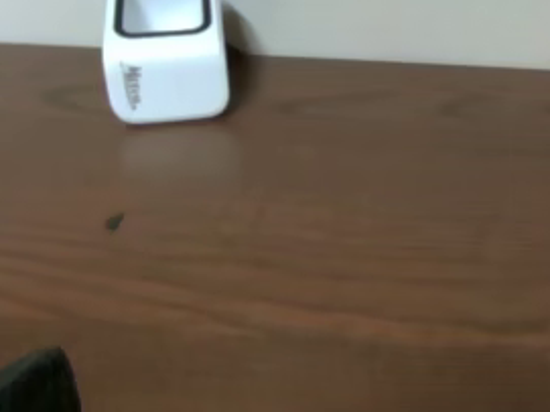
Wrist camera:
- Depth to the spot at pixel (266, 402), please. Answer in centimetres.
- 29.9 centimeters
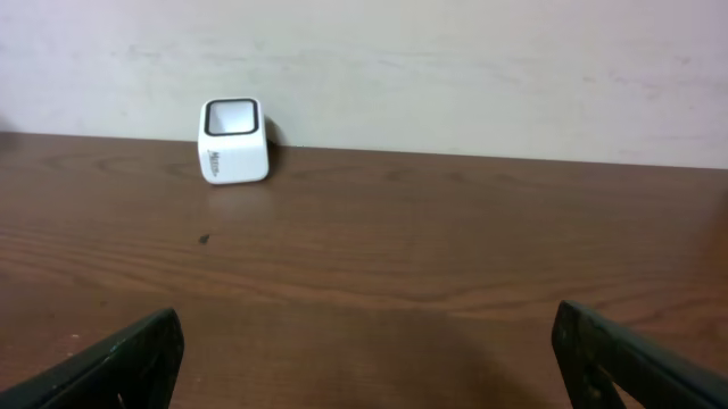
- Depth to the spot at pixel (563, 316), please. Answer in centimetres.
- 9.1 centimeters
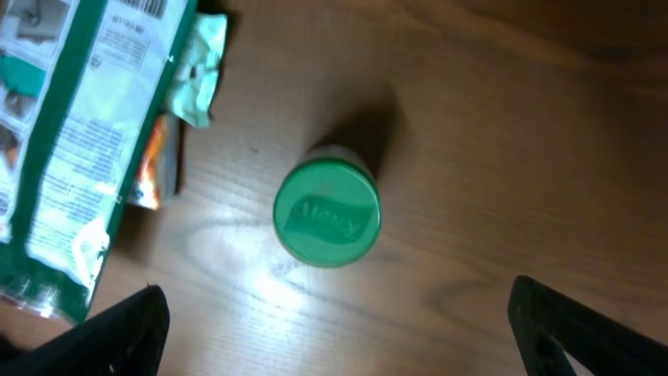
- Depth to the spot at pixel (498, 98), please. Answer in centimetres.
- 26.2 centimeters
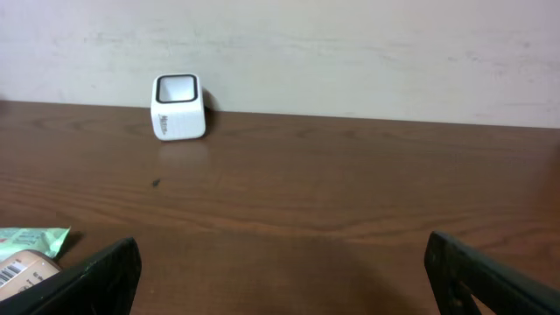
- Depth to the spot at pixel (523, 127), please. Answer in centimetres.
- 58.0 centimeters
